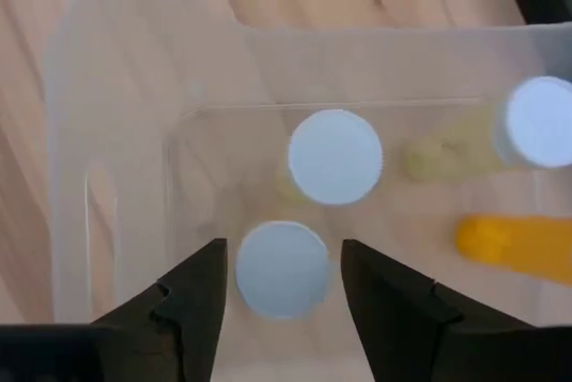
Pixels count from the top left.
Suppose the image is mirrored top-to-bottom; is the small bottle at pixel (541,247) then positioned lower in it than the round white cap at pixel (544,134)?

no

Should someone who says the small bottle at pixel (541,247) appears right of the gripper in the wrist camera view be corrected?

no

